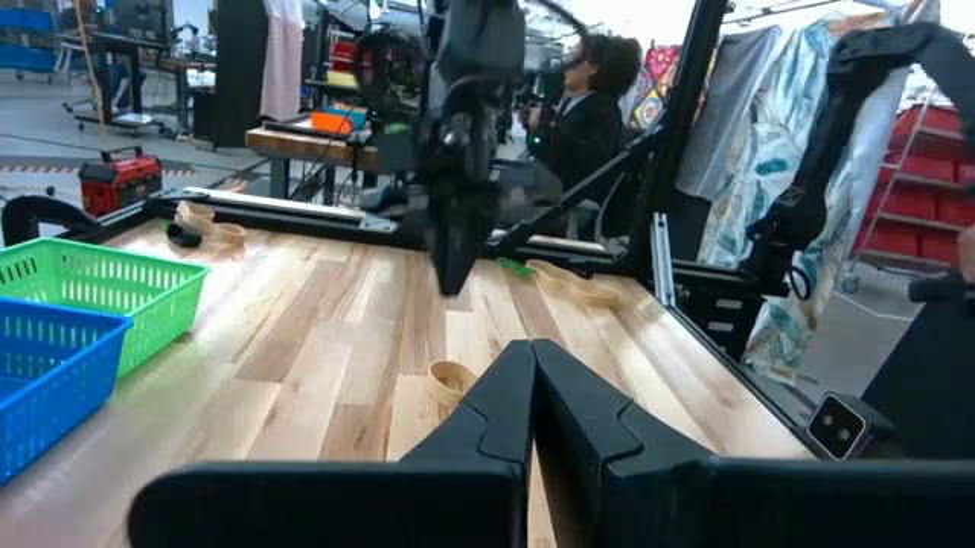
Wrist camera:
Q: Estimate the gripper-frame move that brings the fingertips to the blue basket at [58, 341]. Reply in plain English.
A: Move the gripper 30.4 cm to the left, 9.8 cm down and 19.9 cm forward.
